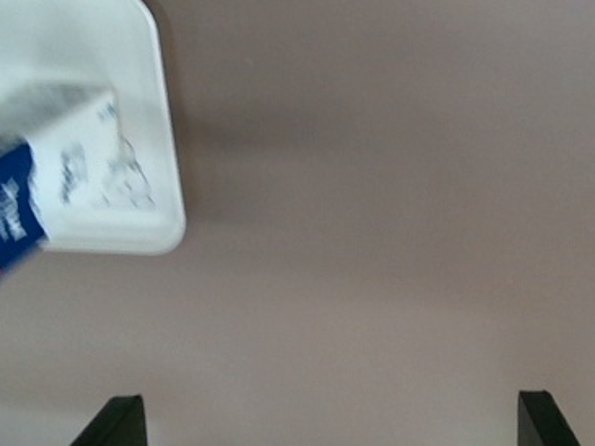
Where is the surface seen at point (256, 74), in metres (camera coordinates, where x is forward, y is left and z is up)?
(0.468, 0.030, 0.111)

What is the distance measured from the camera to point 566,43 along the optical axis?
0.41 m

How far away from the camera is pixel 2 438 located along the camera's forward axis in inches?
28.78

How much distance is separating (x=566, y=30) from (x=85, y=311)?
483mm

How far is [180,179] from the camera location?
52.5 cm

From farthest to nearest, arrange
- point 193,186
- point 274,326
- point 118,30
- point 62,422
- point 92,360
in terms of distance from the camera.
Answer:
point 62,422
point 92,360
point 274,326
point 193,186
point 118,30

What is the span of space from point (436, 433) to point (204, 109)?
370 mm

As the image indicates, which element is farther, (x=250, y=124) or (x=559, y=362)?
(x=559, y=362)

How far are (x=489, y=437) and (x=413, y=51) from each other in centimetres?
37.4

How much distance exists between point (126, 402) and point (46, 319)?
0.52m

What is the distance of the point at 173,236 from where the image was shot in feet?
1.79

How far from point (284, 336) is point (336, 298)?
0.07 metres

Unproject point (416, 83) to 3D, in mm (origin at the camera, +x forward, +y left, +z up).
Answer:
(444, -86, 101)

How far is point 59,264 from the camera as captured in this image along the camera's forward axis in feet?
1.96

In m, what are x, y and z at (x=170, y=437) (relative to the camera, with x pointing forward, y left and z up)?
(0.679, 0.127, -0.217)

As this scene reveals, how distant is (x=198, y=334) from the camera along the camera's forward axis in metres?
0.60

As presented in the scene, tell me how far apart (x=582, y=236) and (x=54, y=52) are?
42.9 centimetres

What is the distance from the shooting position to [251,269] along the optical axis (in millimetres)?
554

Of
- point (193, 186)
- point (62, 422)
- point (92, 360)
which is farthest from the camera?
point (62, 422)

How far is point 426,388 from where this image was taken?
22.78 inches

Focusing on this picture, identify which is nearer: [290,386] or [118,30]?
[118,30]

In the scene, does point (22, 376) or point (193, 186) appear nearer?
point (193, 186)

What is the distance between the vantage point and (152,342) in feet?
2.03
